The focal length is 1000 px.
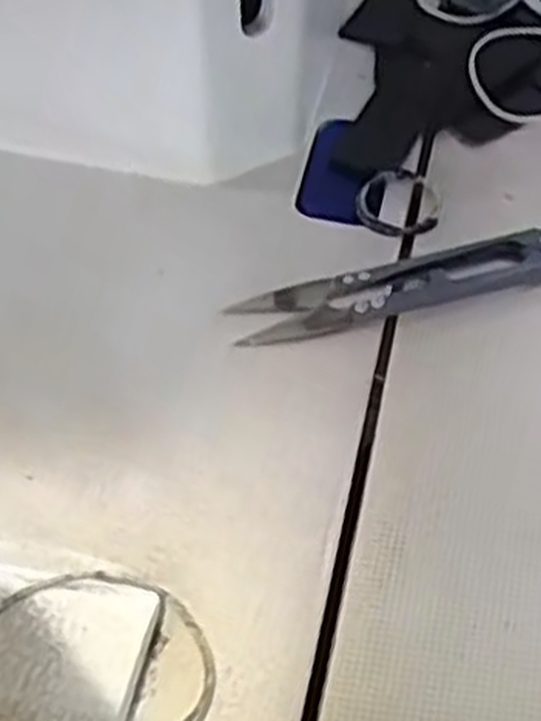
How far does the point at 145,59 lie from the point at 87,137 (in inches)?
1.44

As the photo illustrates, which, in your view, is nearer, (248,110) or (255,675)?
(255,675)

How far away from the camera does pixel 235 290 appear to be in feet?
1.040

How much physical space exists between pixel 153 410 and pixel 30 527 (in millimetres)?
48

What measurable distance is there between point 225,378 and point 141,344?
0.030m

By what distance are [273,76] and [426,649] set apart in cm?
18.9

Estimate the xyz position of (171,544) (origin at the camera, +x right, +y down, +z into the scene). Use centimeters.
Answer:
(-2.5, 4.8, 25.8)

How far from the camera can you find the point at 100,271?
12.80 inches

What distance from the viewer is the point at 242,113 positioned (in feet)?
1.090

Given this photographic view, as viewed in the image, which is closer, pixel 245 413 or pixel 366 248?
pixel 245 413

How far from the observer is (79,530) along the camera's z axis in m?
0.261

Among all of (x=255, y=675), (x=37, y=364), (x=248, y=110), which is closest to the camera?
(x=255, y=675)

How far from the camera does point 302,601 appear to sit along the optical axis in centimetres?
24.6

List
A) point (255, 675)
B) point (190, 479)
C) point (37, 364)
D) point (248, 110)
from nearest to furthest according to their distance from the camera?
point (255, 675) → point (190, 479) → point (37, 364) → point (248, 110)

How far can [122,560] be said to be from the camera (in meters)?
0.255

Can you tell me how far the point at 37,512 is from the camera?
26.5 cm

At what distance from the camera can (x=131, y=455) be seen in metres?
0.277

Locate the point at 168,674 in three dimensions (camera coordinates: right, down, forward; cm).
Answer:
(-2.4, 7.5, 23.4)

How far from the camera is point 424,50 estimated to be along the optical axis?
0.391 meters

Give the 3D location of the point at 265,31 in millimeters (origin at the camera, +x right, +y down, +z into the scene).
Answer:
(0, -99, 318)

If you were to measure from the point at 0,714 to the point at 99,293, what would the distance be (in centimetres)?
13.9

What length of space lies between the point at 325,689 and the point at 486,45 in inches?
9.98
